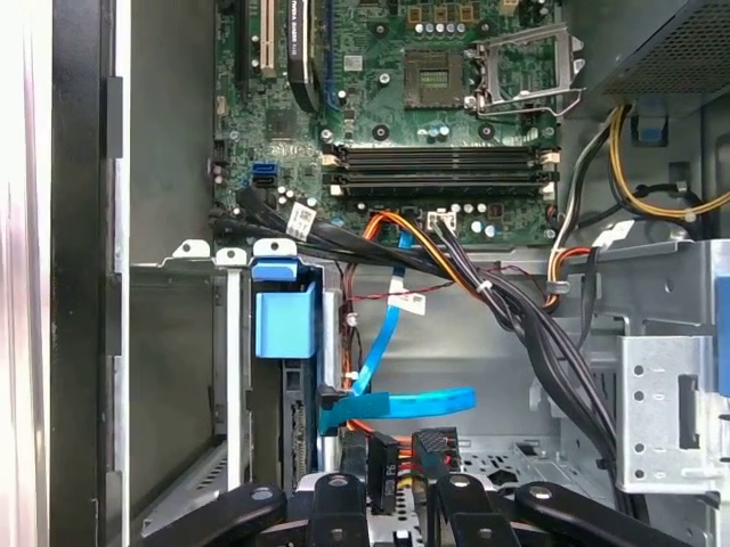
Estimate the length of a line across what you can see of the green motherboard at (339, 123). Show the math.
True span ≈ 24.3 cm
Opposite edges: (216, 123), (557, 123)
Span in the image = 557 − 216 = 341 px
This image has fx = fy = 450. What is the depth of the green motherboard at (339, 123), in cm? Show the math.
Depth = focal length × true span / span in the image = 450 × 24.3 / 341 = 32.1 cm
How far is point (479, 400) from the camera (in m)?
0.33
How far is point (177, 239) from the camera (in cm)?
26.0
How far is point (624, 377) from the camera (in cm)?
17.3
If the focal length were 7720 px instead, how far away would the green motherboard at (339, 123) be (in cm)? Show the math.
Depth = focal length × true span / span in the image = 7720 × 24.3 / 341 = 550.1 cm
